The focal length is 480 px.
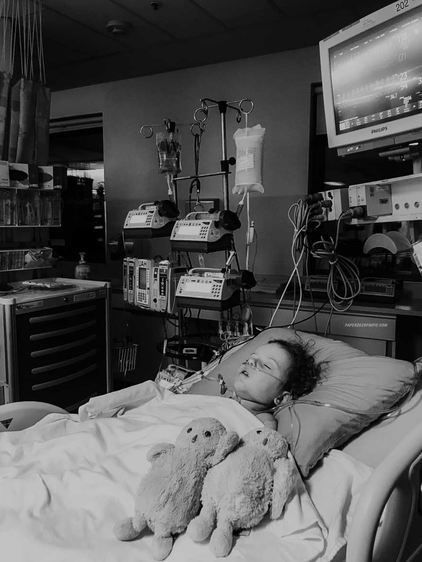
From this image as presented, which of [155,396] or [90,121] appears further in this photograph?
[90,121]

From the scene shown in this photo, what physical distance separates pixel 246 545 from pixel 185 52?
3.50 meters

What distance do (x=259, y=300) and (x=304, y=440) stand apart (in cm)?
138

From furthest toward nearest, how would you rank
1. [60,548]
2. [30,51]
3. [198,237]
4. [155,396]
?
[30,51], [198,237], [155,396], [60,548]

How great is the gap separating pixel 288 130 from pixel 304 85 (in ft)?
0.95

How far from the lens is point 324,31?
124 inches

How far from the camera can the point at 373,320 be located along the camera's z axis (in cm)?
244

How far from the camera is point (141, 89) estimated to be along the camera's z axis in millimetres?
3651

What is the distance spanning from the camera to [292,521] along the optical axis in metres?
1.12

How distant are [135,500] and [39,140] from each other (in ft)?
7.83

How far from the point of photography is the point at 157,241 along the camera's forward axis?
12.1 ft

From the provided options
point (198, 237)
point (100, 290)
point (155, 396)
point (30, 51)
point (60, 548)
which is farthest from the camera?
point (30, 51)

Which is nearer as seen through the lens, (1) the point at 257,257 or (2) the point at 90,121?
(1) the point at 257,257

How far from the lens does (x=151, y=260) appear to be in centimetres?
256

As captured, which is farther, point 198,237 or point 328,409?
point 198,237

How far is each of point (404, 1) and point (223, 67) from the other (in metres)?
1.75

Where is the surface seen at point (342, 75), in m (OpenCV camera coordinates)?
(0.57, -0.90, 2.10)

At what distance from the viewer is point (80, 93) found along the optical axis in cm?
388

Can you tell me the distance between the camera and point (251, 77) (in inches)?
128

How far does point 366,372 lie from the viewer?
63.4 inches

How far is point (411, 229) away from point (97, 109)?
2534 millimetres

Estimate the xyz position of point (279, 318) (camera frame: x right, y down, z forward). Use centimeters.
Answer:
(38, 21, 268)

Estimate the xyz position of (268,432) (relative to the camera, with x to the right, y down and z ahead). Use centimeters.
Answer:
(15, 40, 126)
